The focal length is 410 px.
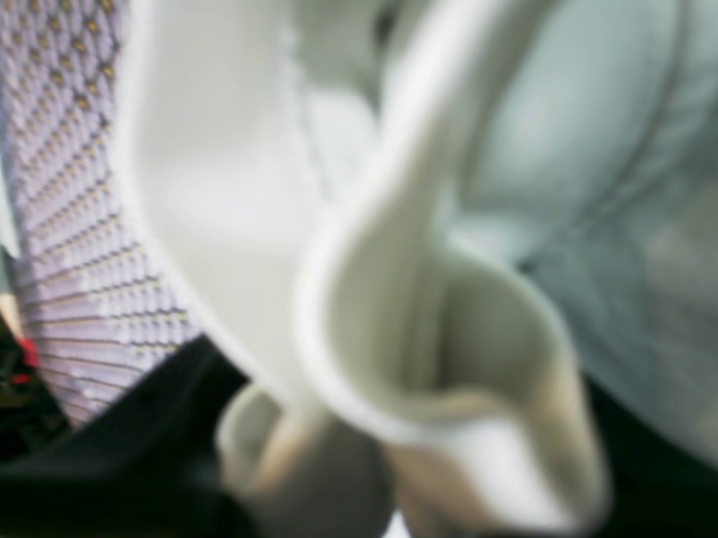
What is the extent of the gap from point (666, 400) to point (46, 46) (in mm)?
426

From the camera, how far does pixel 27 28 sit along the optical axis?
32.4 centimetres

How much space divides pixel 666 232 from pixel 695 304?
0.019 m

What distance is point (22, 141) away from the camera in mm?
420

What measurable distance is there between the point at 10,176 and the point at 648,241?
63.0 centimetres

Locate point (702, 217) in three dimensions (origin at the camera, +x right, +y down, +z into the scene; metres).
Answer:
(0.075, -0.011, 0.086)

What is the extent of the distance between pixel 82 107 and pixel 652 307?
1.181 feet

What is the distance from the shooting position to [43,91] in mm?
340

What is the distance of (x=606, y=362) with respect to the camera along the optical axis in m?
0.104

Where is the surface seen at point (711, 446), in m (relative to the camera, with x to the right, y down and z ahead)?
(0.088, 0.044, 0.098)

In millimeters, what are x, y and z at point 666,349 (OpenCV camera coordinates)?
(76, 20, 98)

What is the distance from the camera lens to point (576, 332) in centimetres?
10.0

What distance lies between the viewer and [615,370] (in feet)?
0.346

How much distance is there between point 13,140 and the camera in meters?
0.442

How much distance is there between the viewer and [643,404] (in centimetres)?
10.5

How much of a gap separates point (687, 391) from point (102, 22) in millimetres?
323

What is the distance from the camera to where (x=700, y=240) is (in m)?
0.088
